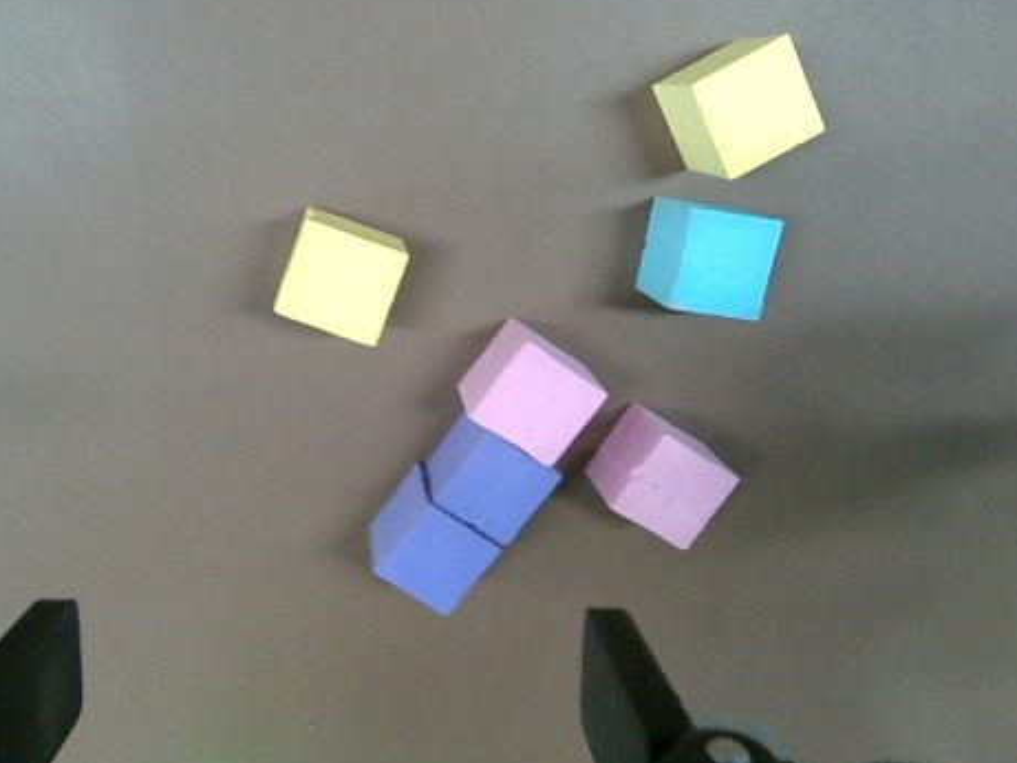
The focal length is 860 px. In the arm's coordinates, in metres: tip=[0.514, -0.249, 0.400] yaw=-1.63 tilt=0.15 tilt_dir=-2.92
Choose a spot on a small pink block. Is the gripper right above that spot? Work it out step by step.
Small pink block: at (656, 475)
Going straight down, the gripper lands at: (343, 301)
Gap right in the image: about 0.194 m
Gap up in the image: about -0.120 m
Image right, in the arm's axes = (cos(yaw), sin(yaw)) = (cos(-1.63), sin(-1.63)) = (-0.059, -0.998)
Image up, in the arm's axes = (-sin(yaw), cos(yaw)) = (0.998, -0.059)
Move = gap right * image right + gap up * image up = 0.194 * (-0.059, -0.998) + (-0.120) * (0.998, -0.059) = (-0.131, -0.187) m
New position = tip + move = (0.514, -0.249) + (-0.131, -0.187) = (0.383, -0.436) m
Length of the move = sqrt((-0.131)^2 + (-0.187)^2) = 0.228 m
Lined up (within 0.02 m)? 0.228 >= 0.02, so no
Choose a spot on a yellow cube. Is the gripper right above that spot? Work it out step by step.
Yellow cube: at (740, 109)
Going straight down, the gripper lands at: (343, 301)
Gap right in the image: about 0.225 m
Gap up in the image: about 0.106 m
Image right, in the arm's axes = (cos(yaw), sin(yaw)) = (cos(-1.63), sin(-1.63)) = (-0.059, -0.998)
Image up, in the arm's axes = (-sin(yaw), cos(yaw)) = (0.998, -0.059)
Move = gap right * image right + gap up * image up = 0.225 * (-0.059, -0.998) + 0.106 * (0.998, -0.059) = (0.093, -0.231) m
New position = tip + move = (0.514, -0.249) + (0.093, -0.231) = (0.607, -0.480) m
Length of the move = sqrt(0.093^2 + (-0.231)^2) = 0.249 m
Lined up (within 0.02 m)? 0.249 >= 0.02, so no
